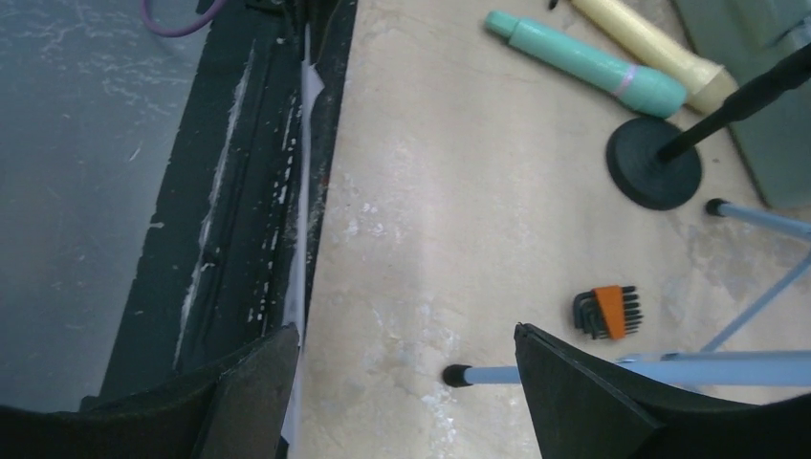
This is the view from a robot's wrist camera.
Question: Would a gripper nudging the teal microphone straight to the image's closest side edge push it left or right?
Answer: right

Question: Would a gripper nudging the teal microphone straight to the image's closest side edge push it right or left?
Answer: right

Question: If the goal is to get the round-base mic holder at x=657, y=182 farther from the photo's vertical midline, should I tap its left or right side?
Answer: left

